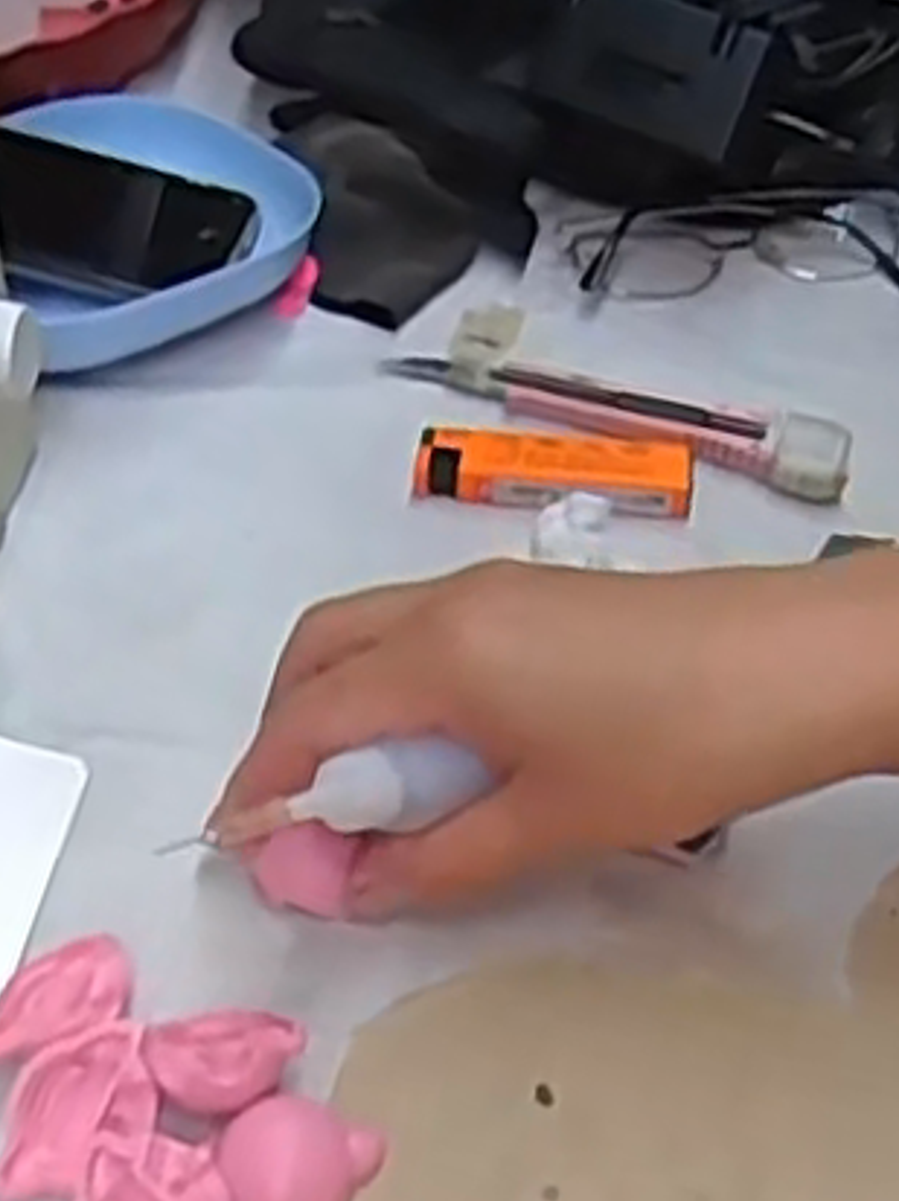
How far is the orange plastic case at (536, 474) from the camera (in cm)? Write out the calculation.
Edge pixels: (413, 460), (694, 481)
Actual span: about 8.3 cm
Span in the image = sqrt((694 - 413)^2 + (481 - 460)^2) = 282 px
Focal length: about 1740 px
Depth = focal length * actual span / span in the image = 1740 * 8.3 / 282 = 51.2 cm
